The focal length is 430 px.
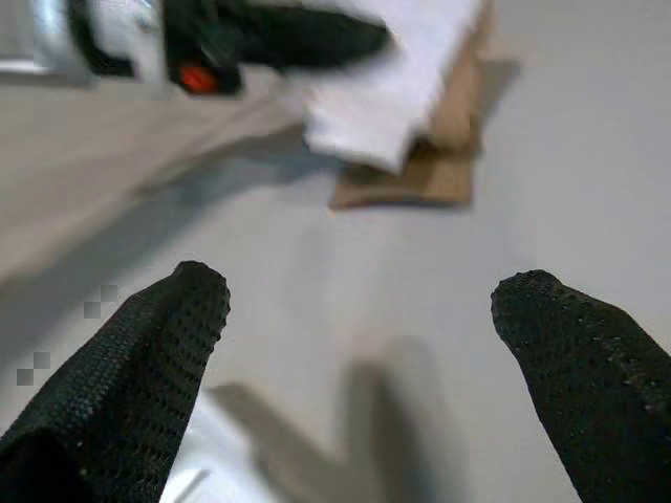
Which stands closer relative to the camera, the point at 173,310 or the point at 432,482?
the point at 173,310

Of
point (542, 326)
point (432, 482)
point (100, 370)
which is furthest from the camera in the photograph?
point (432, 482)

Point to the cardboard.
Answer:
(457, 113)

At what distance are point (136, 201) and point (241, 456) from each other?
0.224m

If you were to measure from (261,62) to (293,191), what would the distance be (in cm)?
7.9

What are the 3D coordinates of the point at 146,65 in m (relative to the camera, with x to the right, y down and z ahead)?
(-0.088, -0.087, 0.201)

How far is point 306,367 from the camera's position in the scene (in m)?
0.173

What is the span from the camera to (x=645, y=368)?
6.1 centimetres

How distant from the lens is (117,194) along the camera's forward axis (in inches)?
12.93

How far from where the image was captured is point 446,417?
142mm

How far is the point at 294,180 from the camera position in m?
0.271

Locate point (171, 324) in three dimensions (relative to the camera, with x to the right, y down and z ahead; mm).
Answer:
(-28, 13, 74)

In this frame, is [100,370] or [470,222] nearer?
[100,370]

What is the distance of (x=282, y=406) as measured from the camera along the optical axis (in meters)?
0.165

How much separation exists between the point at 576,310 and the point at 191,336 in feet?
0.232

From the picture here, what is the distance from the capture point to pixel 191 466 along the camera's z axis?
0.487 feet

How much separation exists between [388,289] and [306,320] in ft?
0.129

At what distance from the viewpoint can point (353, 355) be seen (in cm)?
17.2
